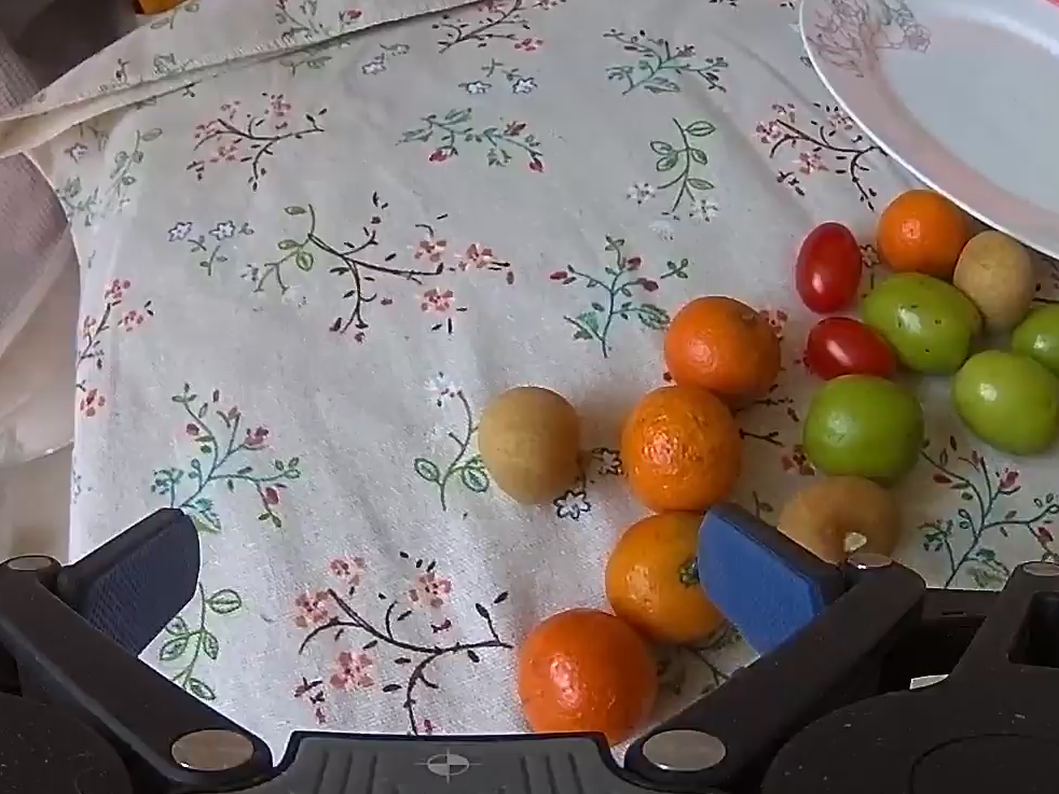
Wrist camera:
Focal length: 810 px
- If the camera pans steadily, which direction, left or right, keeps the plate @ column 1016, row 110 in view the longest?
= right
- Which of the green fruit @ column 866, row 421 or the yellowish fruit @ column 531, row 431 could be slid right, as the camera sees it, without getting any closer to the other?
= the green fruit
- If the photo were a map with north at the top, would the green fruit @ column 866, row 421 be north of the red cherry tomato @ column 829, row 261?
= no
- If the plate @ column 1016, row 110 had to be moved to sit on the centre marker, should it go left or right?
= left
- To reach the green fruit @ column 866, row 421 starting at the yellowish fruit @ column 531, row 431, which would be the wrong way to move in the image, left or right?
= left
